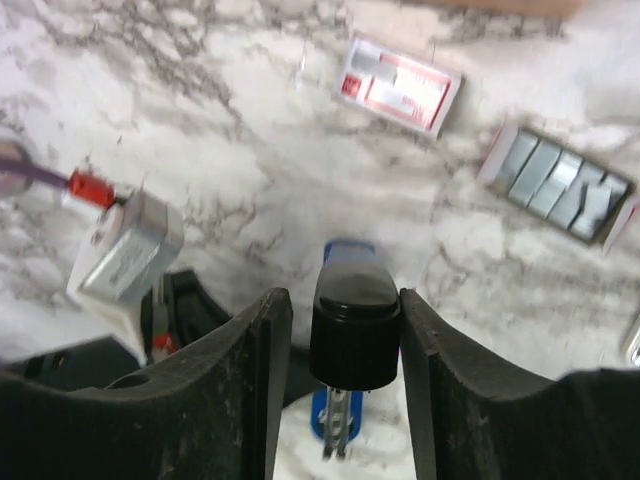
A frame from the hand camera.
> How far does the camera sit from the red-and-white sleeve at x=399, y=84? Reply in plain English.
Roughly 9.4 inches.
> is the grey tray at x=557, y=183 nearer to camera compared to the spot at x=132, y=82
yes
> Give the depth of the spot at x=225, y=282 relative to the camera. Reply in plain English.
Roughly 13.0 inches from the viewpoint.
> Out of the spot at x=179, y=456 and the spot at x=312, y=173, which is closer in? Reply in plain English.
It's the spot at x=179, y=456.
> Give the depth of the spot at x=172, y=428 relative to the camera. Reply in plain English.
2.4 inches, roughly.
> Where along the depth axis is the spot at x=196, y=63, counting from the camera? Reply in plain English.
Roughly 11.7 inches.
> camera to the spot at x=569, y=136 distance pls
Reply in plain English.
Estimated at 9.0 inches.
